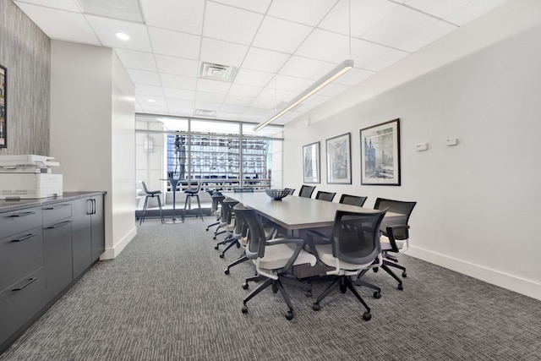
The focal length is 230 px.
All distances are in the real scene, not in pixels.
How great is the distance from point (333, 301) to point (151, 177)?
6380 mm

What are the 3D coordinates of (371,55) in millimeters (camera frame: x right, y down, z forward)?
(1487, -1841, 3383)

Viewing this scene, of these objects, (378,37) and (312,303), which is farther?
(378,37)

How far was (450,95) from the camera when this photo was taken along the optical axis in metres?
2.87

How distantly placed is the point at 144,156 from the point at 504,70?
24.6 ft

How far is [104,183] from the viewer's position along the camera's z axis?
10.4 ft

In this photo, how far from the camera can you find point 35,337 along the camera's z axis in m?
1.62

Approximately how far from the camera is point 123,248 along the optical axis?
11.9 ft

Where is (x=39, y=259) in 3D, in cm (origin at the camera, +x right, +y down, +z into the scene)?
(-181, 61, 180)

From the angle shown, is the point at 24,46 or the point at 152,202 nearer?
the point at 24,46

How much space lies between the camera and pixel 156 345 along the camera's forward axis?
1552 mm

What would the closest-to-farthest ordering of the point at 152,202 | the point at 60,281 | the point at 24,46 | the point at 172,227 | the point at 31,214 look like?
the point at 31,214 < the point at 60,281 < the point at 24,46 < the point at 172,227 < the point at 152,202

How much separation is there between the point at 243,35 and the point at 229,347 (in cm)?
328

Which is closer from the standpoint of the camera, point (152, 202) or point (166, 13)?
point (166, 13)

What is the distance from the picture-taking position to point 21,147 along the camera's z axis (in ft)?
8.15

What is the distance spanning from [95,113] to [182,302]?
2769mm

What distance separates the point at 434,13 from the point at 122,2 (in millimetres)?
3345

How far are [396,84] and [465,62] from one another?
956mm

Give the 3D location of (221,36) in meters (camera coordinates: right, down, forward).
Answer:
(-0.63, -1.85, 2.96)

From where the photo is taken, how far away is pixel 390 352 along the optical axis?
4.88 ft

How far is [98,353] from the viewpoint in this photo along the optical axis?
147 cm

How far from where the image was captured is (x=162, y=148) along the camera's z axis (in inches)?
267

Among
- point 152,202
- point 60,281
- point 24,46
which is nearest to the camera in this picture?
point 60,281
